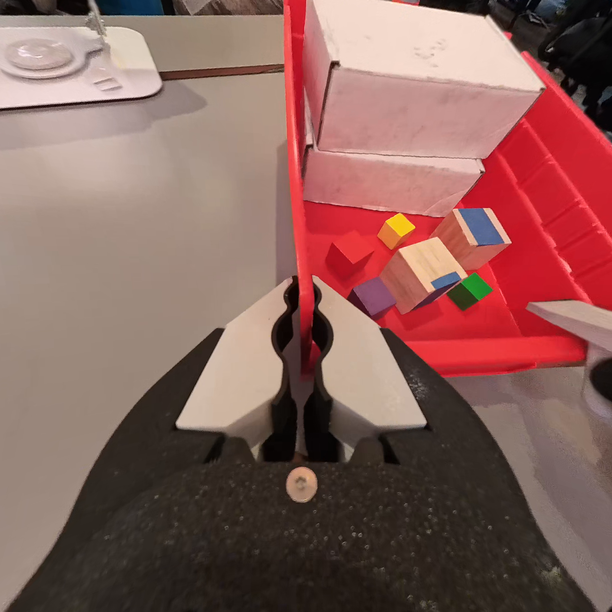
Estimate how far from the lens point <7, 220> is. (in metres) About 0.204 metres
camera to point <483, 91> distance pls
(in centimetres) About 17.4 centimetres
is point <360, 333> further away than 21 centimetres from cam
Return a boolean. False
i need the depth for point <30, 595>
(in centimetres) About 4.0 centimetres
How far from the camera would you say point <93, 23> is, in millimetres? About 300 millimetres
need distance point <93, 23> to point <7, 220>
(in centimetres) About 28.0 centimetres
